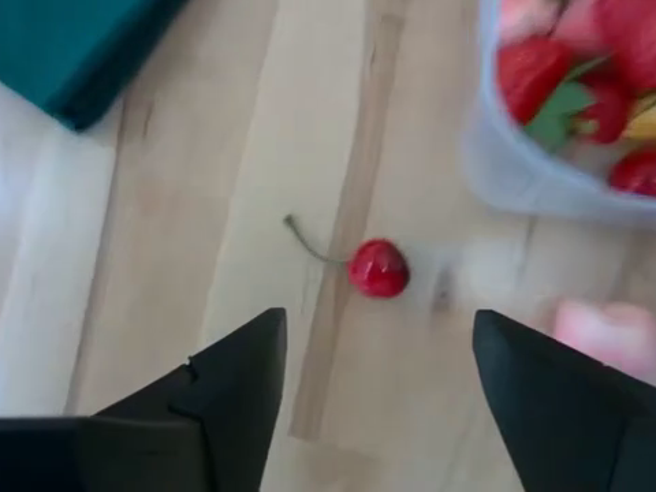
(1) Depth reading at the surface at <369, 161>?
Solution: roughly 18.2 centimetres
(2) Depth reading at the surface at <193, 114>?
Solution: roughly 19.3 centimetres
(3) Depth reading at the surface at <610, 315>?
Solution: roughly 16.0 centimetres
